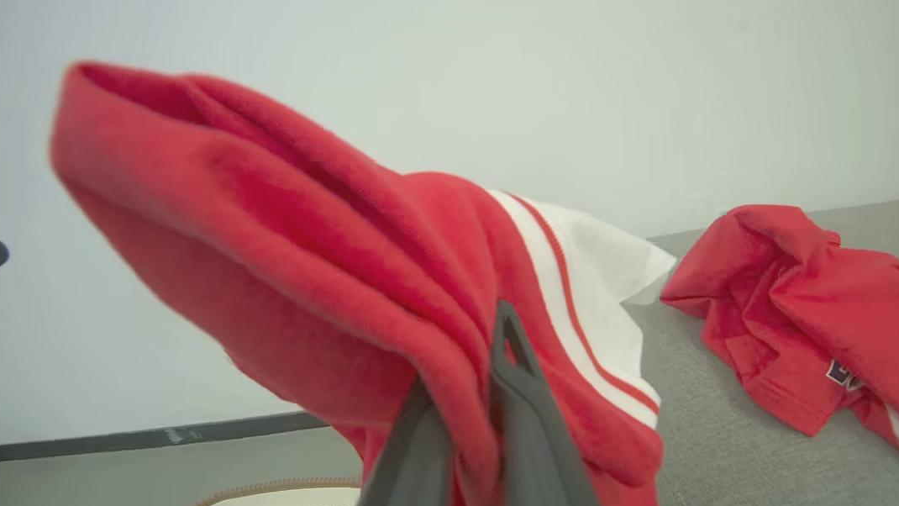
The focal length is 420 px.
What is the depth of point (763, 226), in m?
0.27
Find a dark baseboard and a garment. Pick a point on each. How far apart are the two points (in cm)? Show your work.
Dark baseboard: pixel (250, 427), depth ~ 81.2 cm
Garment: pixel (837, 330), depth ~ 23.4 cm
Difference across the image ~ 66.2 cm
Depth difference = 81.2 - 23.4 = 57.8 cm
Total distance = sqrt(difference across the image**2 + depth difference**2) = sqrt(66.2**2 + 57.8**2) = 87.9 cm
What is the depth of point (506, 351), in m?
0.09
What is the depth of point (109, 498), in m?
0.74
